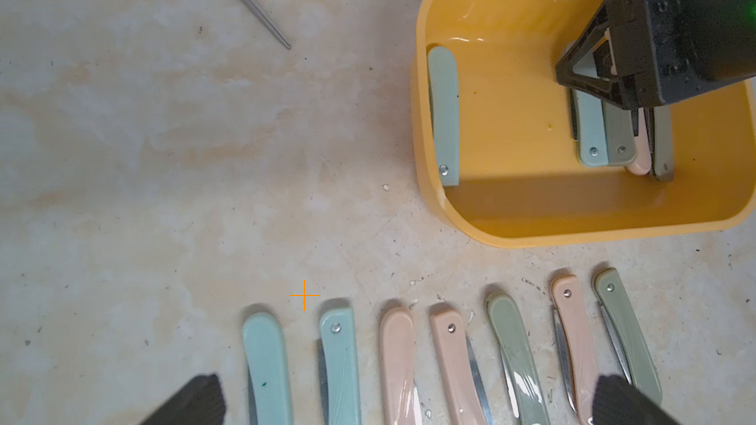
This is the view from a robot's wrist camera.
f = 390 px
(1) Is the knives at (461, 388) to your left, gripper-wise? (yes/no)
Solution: No
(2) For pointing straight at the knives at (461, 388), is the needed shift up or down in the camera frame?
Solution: down
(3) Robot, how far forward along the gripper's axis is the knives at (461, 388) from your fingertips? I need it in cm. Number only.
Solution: 10.0
